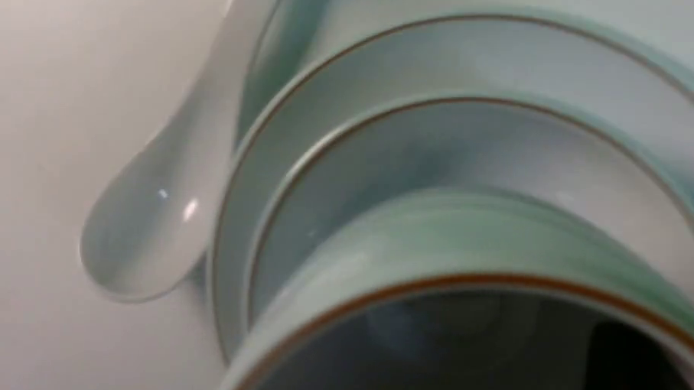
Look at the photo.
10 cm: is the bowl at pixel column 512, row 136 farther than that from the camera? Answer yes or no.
Yes.

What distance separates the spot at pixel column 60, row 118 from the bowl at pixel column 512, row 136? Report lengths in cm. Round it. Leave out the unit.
17

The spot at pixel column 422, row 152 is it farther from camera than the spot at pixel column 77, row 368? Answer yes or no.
No.

